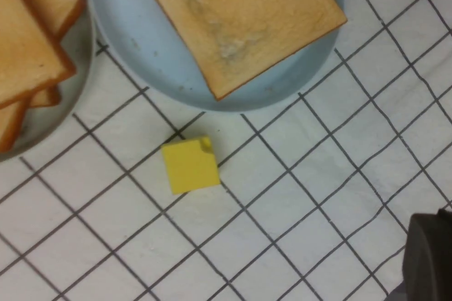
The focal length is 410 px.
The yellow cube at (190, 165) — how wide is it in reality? ~35 millimetres
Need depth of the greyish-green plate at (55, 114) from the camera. ~299 millimetres
